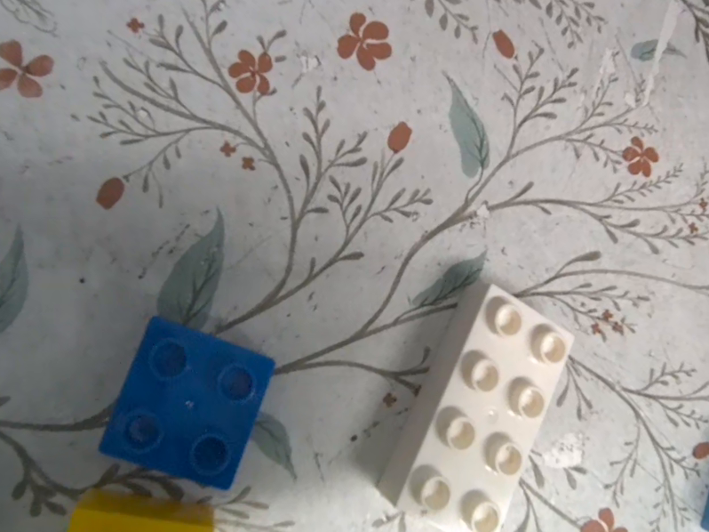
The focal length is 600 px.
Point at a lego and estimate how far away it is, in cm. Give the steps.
Position in the image: (189, 404)
Endpoints: (125, 383), (252, 429)
Apparent size = √((252 − 125)² + (429 − 383)²) = 135 px
Physical size ≈ 3.1 cm
Depth = focal length × physical size ÷ apparent size = 600 × 3.1 ÷ 135 = 13.8 cm
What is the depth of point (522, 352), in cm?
17.3
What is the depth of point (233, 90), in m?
0.171
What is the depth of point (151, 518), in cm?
14.1
